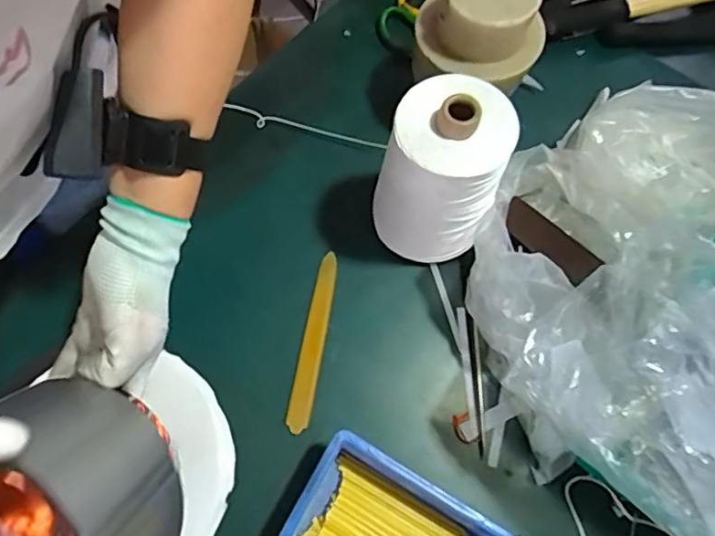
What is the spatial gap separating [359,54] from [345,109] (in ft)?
0.259

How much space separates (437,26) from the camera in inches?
20.36

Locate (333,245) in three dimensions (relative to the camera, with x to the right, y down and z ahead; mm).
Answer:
(-27, -24, 572)

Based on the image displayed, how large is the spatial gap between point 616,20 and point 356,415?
52.5cm

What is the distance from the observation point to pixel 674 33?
0.704 m

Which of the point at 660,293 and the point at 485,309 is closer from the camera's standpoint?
the point at 660,293

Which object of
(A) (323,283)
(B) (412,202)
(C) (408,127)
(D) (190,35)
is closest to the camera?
(D) (190,35)

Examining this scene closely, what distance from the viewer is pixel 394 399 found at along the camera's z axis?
53.1cm

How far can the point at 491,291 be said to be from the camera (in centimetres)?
47.9

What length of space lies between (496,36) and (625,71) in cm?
20.3

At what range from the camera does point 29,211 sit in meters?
0.402

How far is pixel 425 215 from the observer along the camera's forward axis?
1.574ft

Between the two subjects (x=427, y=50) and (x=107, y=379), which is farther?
(x=427, y=50)

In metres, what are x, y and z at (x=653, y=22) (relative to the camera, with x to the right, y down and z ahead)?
(0.344, -0.293, 0.705)

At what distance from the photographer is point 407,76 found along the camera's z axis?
62.0 cm

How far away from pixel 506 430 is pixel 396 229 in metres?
0.197

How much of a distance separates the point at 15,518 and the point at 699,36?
2.676ft

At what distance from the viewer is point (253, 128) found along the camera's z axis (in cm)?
60.0

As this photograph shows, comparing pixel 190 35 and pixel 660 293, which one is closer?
pixel 190 35

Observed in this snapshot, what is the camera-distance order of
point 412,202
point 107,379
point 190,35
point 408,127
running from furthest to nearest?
point 412,202 > point 408,127 > point 107,379 > point 190,35

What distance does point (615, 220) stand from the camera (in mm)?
525

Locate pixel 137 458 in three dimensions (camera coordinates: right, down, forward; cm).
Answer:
(-14.4, 12.3, 36.0)

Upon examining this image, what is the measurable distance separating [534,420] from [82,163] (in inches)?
16.13
